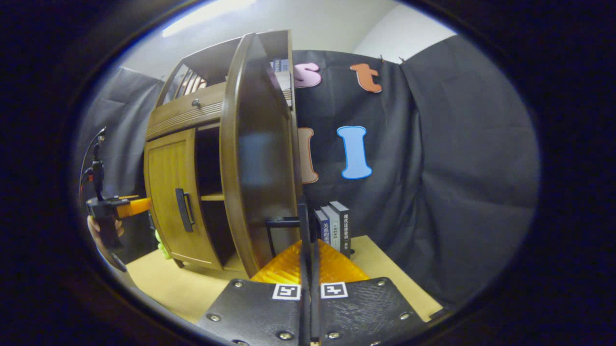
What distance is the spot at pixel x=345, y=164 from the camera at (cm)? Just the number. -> 79.6
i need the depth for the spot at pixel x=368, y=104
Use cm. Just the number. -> 79.7
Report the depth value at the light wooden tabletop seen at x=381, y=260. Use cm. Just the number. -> 48.7
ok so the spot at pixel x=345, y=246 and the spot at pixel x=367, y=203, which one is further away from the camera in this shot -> spot at pixel x=367, y=203
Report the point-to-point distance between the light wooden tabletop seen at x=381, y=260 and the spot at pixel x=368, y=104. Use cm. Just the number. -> 92.4
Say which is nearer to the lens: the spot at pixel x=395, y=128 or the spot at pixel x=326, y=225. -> spot at pixel x=326, y=225
